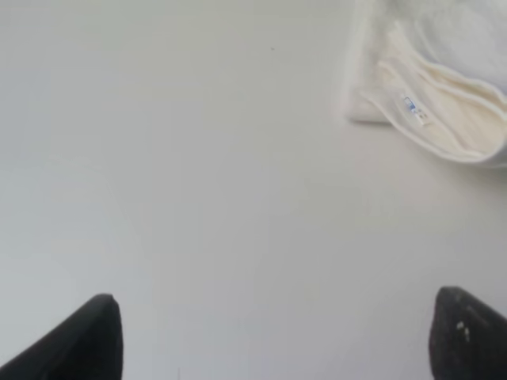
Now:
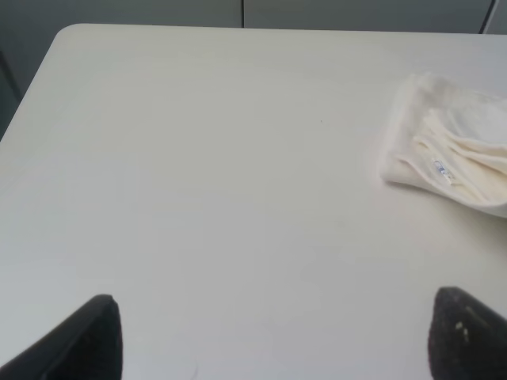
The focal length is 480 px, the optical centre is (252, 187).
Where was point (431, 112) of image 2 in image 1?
[396, 24]
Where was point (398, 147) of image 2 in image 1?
[361, 80]
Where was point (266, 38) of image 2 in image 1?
out of view
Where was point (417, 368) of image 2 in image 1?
[399, 346]
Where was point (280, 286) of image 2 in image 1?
[249, 278]
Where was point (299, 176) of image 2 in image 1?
[255, 135]
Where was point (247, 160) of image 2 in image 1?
[193, 124]
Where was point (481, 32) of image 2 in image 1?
out of view
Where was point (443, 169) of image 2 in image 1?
[413, 107]
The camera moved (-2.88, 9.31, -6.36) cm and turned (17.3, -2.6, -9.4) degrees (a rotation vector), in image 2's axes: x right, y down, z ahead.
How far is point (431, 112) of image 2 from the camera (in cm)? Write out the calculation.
Match in image 1: (396, 24)
Lens distortion: small
Corrected for the turn = (396, 24) rotated by (-17.3, 2.6, 9.4) degrees = (425, 199)
Disparity in y = 199 - 112 = 87 px
Pixels from centre = 199 - 187 = 12 px
Depth = (focal length × move down - pixels from centre × move ahead) / disparity = (480 × 9.31 - 12 × (-6.36)) / 87 = (4468.8 - (-76.32)) / 87 = 4545.12 / 87 = 52.2 cm
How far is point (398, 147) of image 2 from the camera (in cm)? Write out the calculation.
Match in image 1: (361, 80)
Lens distortion: small
Corrected for the turn = (361, 80) rotated by (-17.3, 2.6, 9.4) degrees = (386, 247)
Disparity in y = 247 - 147 = 100 px
Pixels from centre = 247 - 187 = 60 px
Depth = (focal length × move down - pixels from centre × move ahead) / disparity = (480 × 9.31 - 60 × (-6.36)) / 100 = (4468.8 - (-381.6)) / 100 = 4850.4 / 100 = 48.5 cm
